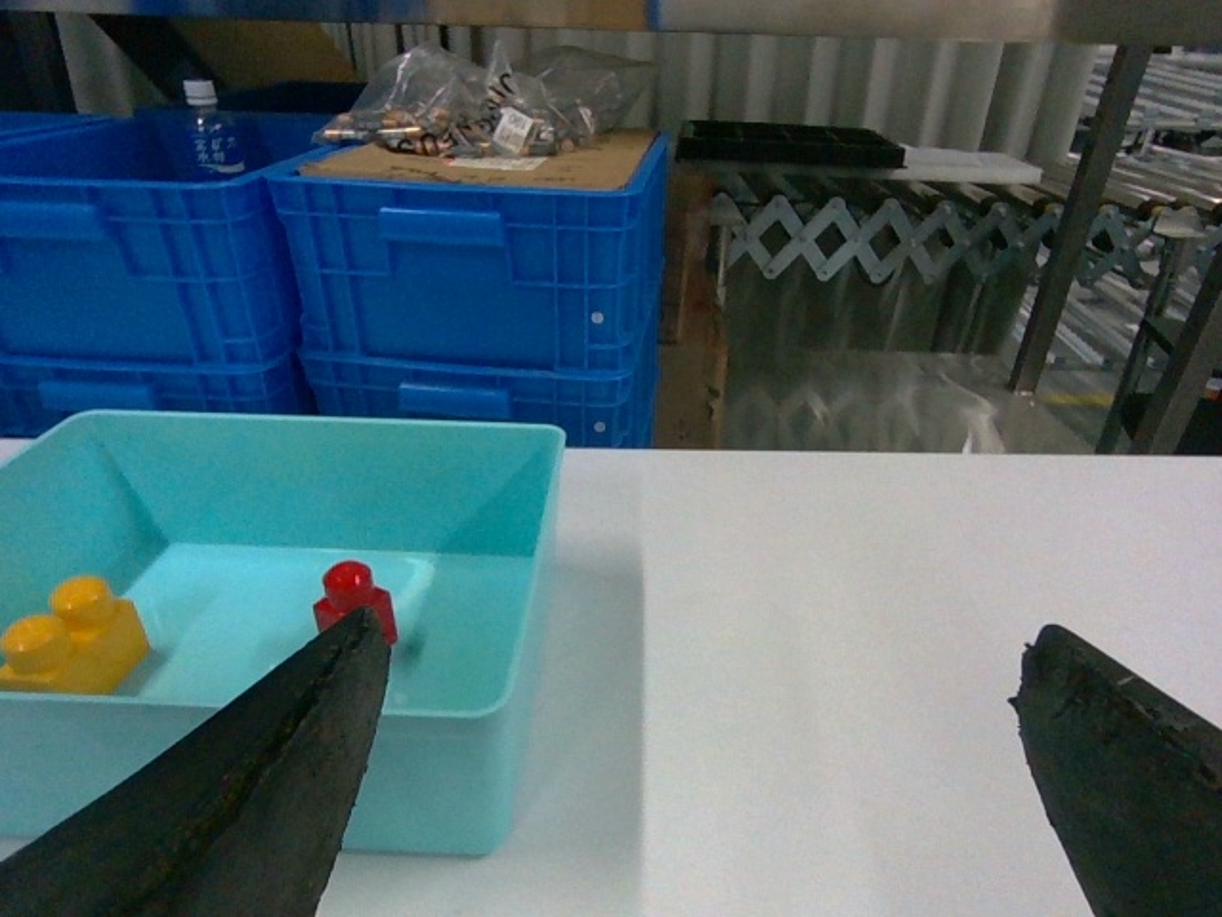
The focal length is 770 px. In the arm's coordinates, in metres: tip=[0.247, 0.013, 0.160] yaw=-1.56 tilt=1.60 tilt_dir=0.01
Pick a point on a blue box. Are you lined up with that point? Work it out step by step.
Blue box: at (459, 767)
Spot straight below the gripper: below the picture
Error right in the picture ≈ -0.073 m
Error up in the picture ≈ 0.130 m
Picture right, in the arm's axes = (cos(yaw), sin(yaw)) = (cos(-1.56), sin(-1.56)) = (0.011, -1.000)
Picture up, in the arm's axes = (-sin(yaw), cos(yaw)) = (1.000, 0.011)
Move = error right · picture right + error up · picture up = -0.073 · (0.011, -1.000) + 0.130 · (1.000, 0.011) = (0.129, 0.074) m
New position = tip + move = (0.247, 0.013) + (0.129, 0.074) = (0.376, 0.087) m
Distance to move = √(0.129² + 0.074²) = 0.149 m
Lined up (within 0.02 m)? 0.149 ≥ 0.02, so no
